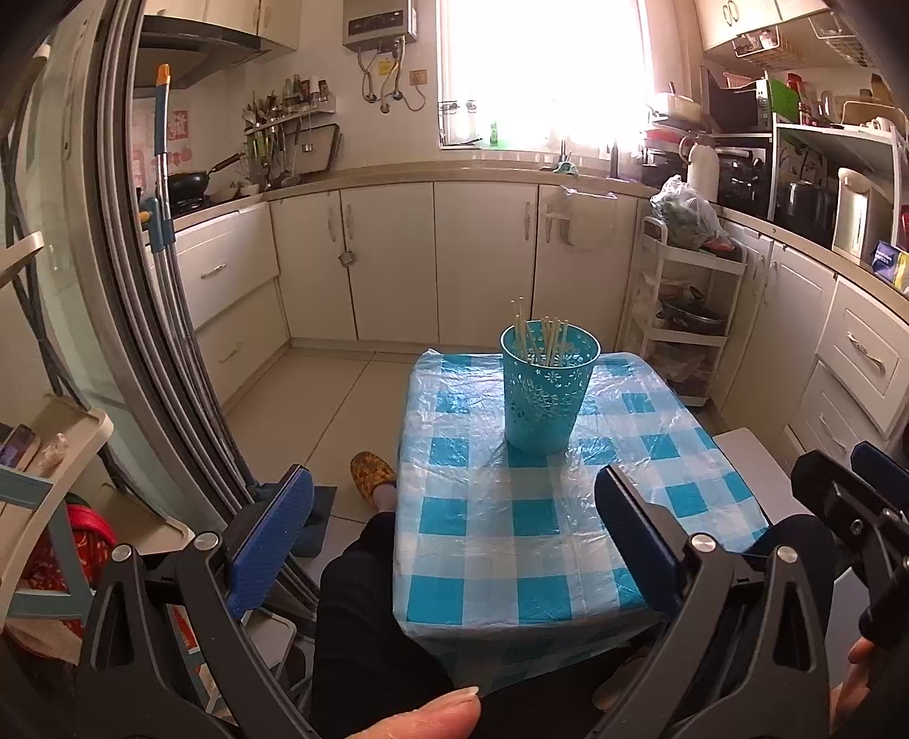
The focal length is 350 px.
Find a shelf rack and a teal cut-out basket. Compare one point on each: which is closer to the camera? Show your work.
Shelf rack: pixel (648, 245), depth ≈ 95.9 cm
Teal cut-out basket: pixel (544, 398), depth ≈ 41.5 cm
Comparison: 41.5 < 95.9
Answer: teal cut-out basket
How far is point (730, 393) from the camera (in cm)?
95.2
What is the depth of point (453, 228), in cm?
118.7
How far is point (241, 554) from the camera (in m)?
0.066
